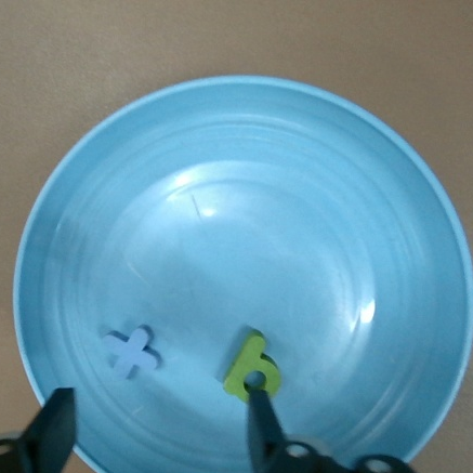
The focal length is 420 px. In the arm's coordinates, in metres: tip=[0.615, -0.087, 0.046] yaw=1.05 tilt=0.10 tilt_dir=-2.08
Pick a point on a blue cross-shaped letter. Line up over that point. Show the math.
Blue cross-shaped letter: pixel (131, 352)
Going straight down, the gripper lands at: (175, 381)
Offset right in the picture ≈ -0.022 m
Offset up in the picture ≈ 0.014 m
Picture right, in the arm's axes = (cos(yaw), sin(yaw)) = (cos(1.05), sin(1.05)) = (0.498, 0.867)
Picture up, in the arm's axes = (-sin(yaw), cos(yaw)) = (-0.867, 0.498)
Move = offset right × picture right + offset up × picture up = -0.022 × (0.498, 0.867) + 0.014 × (-0.867, 0.498) = (-0.023, -0.012) m
Goal = tip + move = (0.615, -0.087) + (-0.023, -0.012) = (0.592, -0.099) m
Length of the move = √((-0.023)² + (-0.012)²) = 0.026 m
Already lined up (within 0.02 m)? 0.026 ≥ 0.02, so no
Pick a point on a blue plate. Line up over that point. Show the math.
Blue plate: pixel (237, 205)
Going straight down, the gripper lands at: (175, 381)
Offset right in the picture ≈ 0.031 m
Offset up in the picture ≈ 0.086 m
Picture right, in the arm's axes = (cos(yaw), sin(yaw)) = (cos(1.05), sin(1.05)) = (0.498, 0.867)
Picture up, in the arm's axes = (-sin(yaw), cos(yaw)) = (-0.867, 0.498)
Move = offset right × picture right + offset up × picture up = 0.031 × (0.498, 0.867) + 0.086 × (-0.867, 0.498) = (-0.059, 0.070) m
Goal = tip + move = (0.615, -0.087) + (-0.059, 0.070) = (0.556, -0.017) m
Length of the move = √((-0.059)² + 0.070²) = 0.092 m
Already lined up (within 0.02 m)? 0.092 ≥ 0.02, so no
